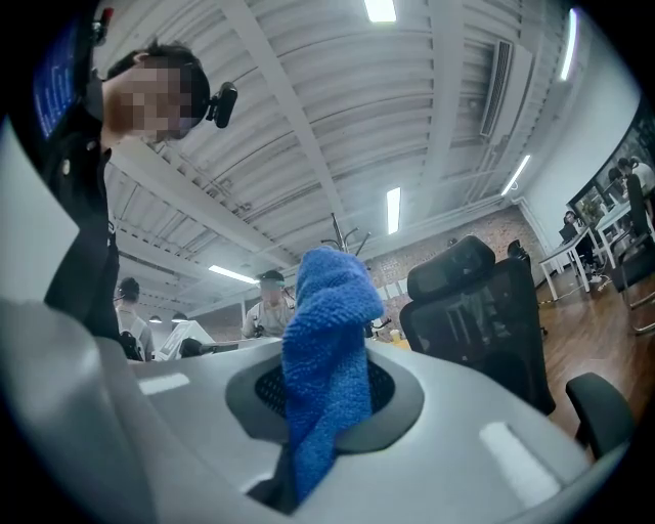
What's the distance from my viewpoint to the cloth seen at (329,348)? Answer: ~0.065 m
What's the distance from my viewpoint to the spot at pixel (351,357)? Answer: ~0.067 m
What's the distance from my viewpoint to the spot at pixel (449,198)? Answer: ~2.496 m
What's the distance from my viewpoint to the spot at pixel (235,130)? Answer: ~1.053 m
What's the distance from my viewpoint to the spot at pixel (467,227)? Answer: ~2.733 m
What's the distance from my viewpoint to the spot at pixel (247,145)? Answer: ~1.229 m
